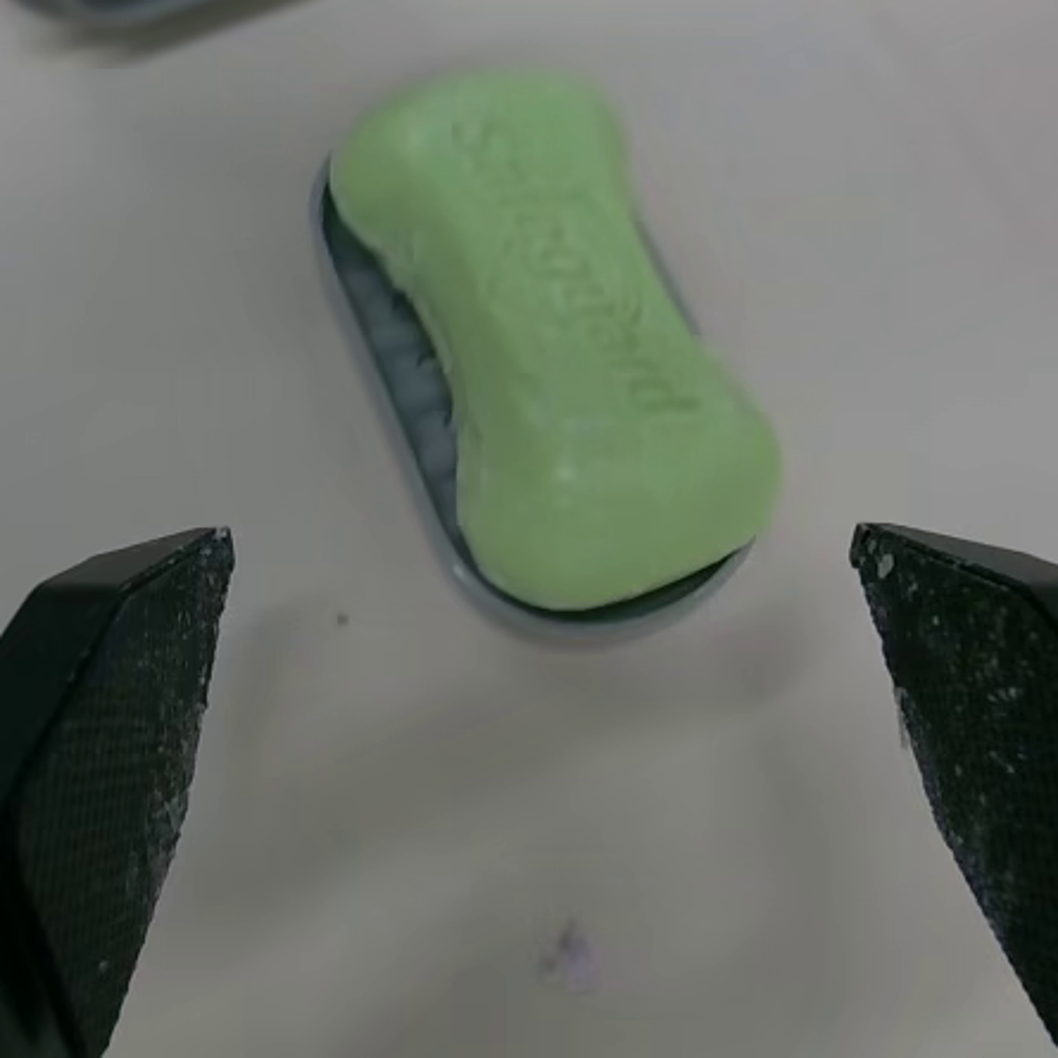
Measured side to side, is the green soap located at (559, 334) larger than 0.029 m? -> yes
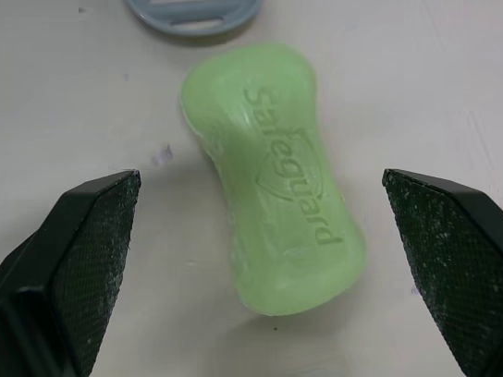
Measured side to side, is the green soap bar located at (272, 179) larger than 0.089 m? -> no
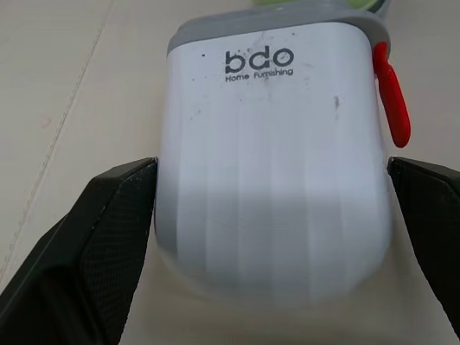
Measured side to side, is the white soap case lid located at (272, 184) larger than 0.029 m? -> yes
